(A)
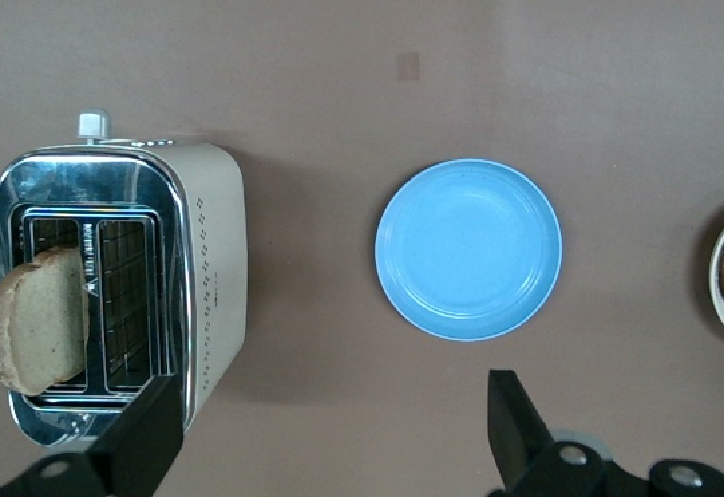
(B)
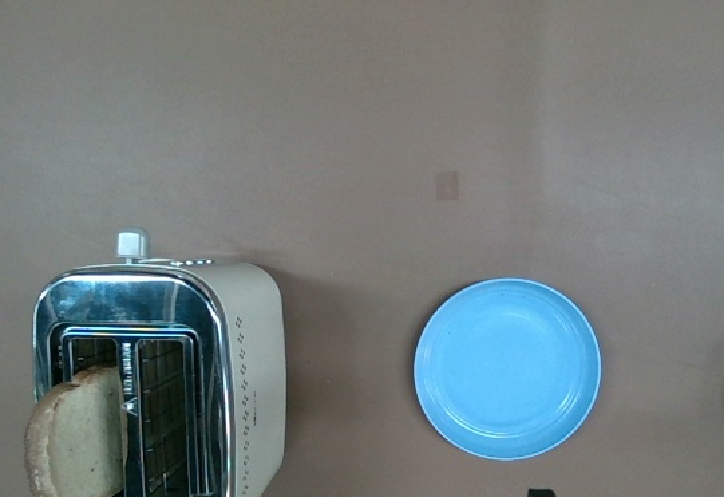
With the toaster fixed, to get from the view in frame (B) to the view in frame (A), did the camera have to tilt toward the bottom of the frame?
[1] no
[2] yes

2

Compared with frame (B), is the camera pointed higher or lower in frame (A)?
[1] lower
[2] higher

1

